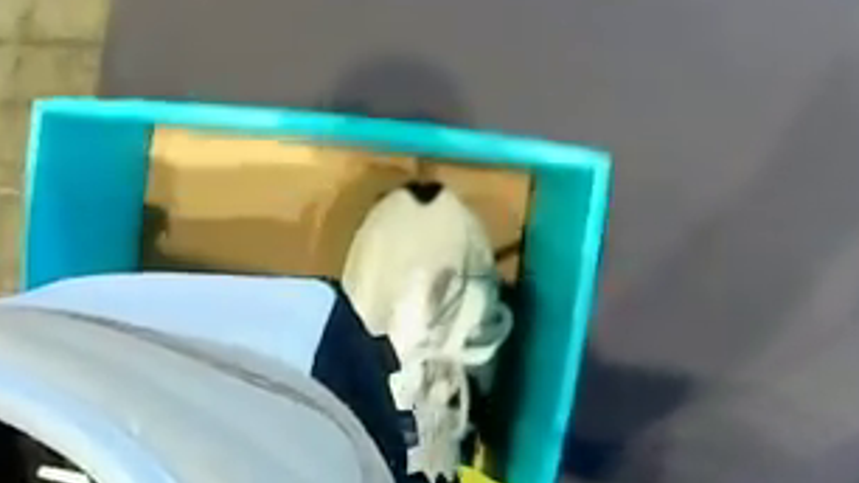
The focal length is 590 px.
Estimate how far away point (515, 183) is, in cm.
40.7
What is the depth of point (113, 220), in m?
0.365
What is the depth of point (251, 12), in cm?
40.0
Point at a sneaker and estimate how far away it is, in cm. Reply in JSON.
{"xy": [422, 285], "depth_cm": 33.8}
